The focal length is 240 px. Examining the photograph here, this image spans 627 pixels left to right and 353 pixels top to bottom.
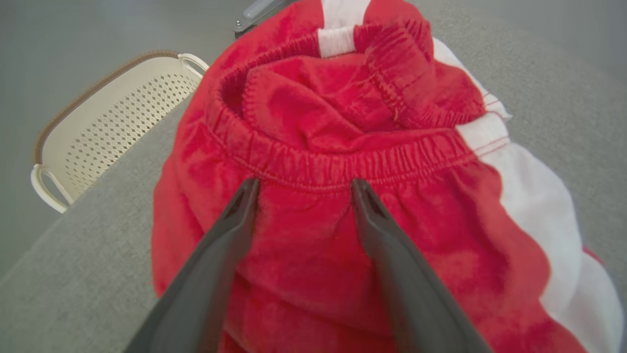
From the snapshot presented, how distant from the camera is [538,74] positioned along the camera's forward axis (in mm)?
166

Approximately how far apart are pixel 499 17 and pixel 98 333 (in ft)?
1.206

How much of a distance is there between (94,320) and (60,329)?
2.1 centimetres

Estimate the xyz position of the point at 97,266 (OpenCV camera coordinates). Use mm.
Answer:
(-119, 54, 130)

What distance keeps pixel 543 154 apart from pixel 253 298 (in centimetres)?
17.4

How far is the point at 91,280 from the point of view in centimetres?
12.7

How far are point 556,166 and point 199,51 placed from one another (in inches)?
33.66

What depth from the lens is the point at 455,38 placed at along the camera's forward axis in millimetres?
186

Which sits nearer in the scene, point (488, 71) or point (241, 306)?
point (241, 306)

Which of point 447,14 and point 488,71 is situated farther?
point 447,14

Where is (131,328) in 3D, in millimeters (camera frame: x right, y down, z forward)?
(-90, 79, 115)

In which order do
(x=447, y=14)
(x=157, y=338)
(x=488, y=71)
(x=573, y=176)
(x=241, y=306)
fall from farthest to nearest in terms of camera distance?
1. (x=447, y=14)
2. (x=488, y=71)
3. (x=573, y=176)
4. (x=241, y=306)
5. (x=157, y=338)

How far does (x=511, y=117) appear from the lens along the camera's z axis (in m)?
0.147

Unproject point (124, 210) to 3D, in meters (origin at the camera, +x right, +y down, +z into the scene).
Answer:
(-0.112, 0.024, 0.141)

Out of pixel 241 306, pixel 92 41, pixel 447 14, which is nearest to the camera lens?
pixel 241 306

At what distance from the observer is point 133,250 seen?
132mm

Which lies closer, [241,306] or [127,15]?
[241,306]

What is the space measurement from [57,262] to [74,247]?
1.3cm

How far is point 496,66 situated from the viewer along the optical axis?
16.9cm

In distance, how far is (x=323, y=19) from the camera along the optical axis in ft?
0.451

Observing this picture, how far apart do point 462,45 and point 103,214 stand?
274 mm

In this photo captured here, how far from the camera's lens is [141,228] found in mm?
136

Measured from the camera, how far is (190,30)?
777mm
